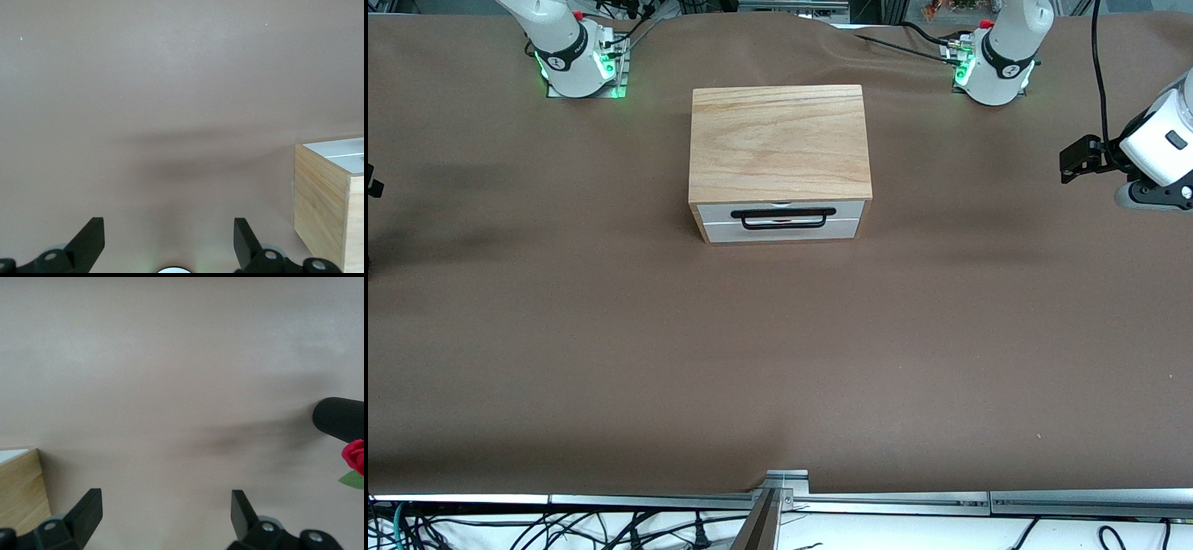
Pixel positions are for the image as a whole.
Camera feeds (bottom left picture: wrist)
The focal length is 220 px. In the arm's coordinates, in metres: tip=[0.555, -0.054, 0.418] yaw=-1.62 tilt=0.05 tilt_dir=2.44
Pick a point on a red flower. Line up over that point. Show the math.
Red flower: pixel (355, 454)
Where the gripper would land: (182, 412)
Offset right in the picture ≈ 0.191 m
Offset up in the picture ≈ 0.004 m
Picture right, in the arm's axes = (cos(yaw), sin(yaw)) = (cos(-1.62), sin(-1.62)) = (-0.049, -0.999)
Picture up, in the arm's axes = (-sin(yaw), cos(yaw)) = (0.999, -0.049)
Move = offset right * picture right + offset up * picture up = 0.191 * (-0.049, -0.999) + 0.004 * (0.999, -0.049) = (-0.005, -0.191) m
Goal = tip + move = (0.555, -0.054) + (-0.005, -0.191) = (0.550, -0.245) m
Distance to move = sqrt((-0.005)^2 + (-0.191)^2) = 0.191 m
Already lined up (within 0.02 m)? 0.191 >= 0.02, so no
